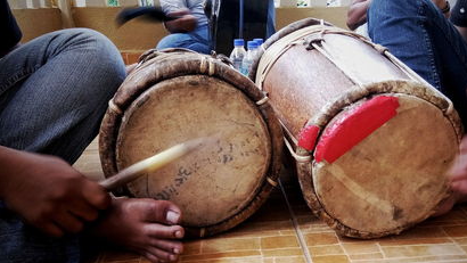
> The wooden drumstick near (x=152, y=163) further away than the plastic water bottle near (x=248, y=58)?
No.
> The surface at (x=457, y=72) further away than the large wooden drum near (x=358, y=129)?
Yes.
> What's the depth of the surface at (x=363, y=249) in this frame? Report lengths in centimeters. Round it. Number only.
111
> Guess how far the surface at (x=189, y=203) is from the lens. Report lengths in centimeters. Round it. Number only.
113
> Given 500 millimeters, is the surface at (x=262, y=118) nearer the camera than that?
No.
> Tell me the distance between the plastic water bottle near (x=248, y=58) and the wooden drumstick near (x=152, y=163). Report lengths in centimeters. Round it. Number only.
89
